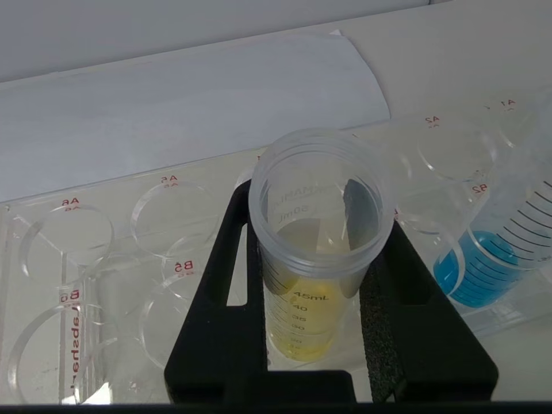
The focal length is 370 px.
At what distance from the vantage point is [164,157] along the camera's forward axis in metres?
0.234

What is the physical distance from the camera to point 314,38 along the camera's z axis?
0.968 feet

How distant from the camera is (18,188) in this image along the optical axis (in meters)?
0.222

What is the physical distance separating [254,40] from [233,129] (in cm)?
9.8

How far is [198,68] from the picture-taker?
27.6 cm

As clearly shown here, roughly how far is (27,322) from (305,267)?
0.553 feet

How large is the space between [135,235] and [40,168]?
0.271 feet

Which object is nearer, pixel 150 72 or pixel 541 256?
pixel 541 256

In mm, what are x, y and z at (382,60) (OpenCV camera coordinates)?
(82, -114, 285)

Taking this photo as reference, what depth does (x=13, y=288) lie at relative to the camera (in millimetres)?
194

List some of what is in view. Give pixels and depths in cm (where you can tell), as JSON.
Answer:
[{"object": "yellow tube", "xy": [313, 253]}, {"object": "blue tube", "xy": [532, 196], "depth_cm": 10.0}, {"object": "clear rack", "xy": [43, 270]}]

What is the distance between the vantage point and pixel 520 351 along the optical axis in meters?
0.176

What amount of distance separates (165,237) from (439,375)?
169 millimetres

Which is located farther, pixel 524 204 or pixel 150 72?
pixel 150 72

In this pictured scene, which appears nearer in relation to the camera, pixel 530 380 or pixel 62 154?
pixel 530 380

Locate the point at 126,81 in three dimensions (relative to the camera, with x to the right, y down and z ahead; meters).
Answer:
(-0.109, -0.092, 0.268)

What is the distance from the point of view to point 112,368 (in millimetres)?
170

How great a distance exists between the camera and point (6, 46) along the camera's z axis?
25.9 cm
